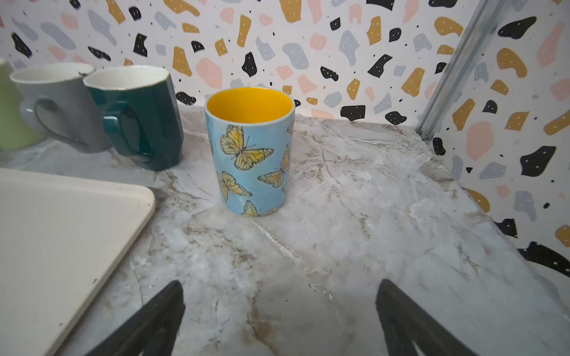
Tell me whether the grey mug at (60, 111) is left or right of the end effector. Left.
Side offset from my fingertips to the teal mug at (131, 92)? 15.8 cm to the left.
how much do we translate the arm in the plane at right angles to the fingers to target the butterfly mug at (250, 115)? 3.7 cm to the left and 4.4 cm up.
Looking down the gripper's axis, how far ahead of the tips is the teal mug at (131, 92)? 16.0 cm.
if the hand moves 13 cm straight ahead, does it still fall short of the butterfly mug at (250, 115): Yes.
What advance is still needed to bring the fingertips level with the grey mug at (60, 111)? 19.6 cm.
